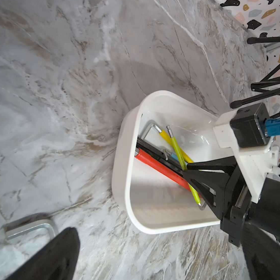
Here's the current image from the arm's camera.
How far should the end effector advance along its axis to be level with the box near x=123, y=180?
Counting only the direction the gripper points, the box near x=123, y=180 is ahead of the jaw tips by 0.079 m.
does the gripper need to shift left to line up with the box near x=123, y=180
Yes
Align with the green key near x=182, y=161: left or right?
To line up with the green key near x=182, y=161, the gripper must shift right.
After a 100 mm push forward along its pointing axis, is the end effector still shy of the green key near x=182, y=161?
Yes
